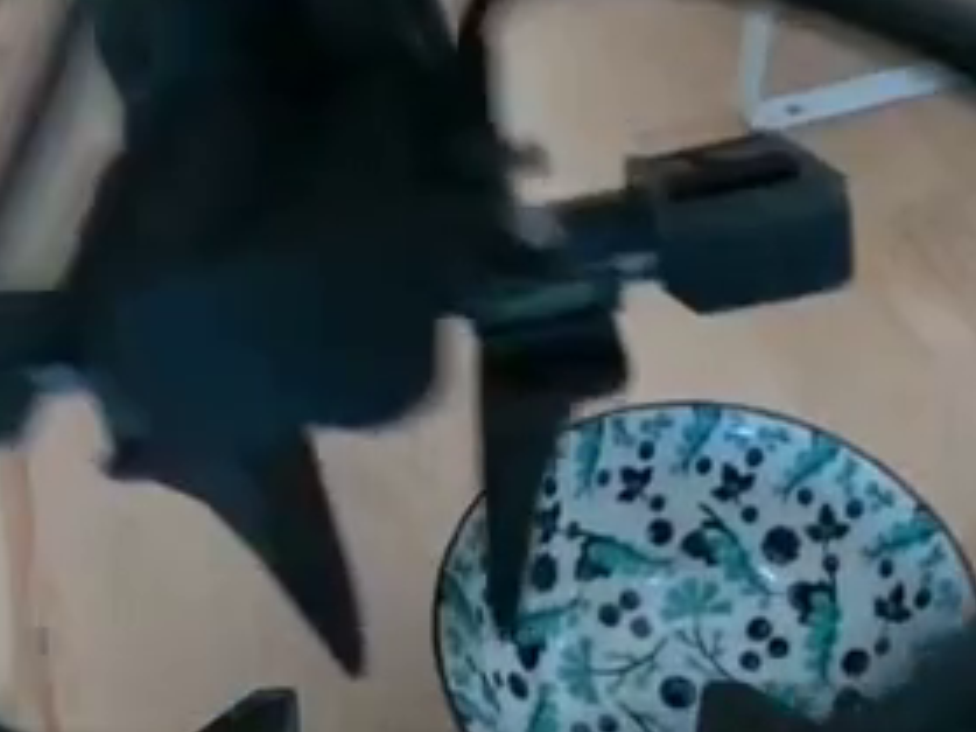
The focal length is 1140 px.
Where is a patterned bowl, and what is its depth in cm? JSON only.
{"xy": [743, 558], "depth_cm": 29.7}
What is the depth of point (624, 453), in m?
0.29
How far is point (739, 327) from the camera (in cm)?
36.3
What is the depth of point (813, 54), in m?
0.43
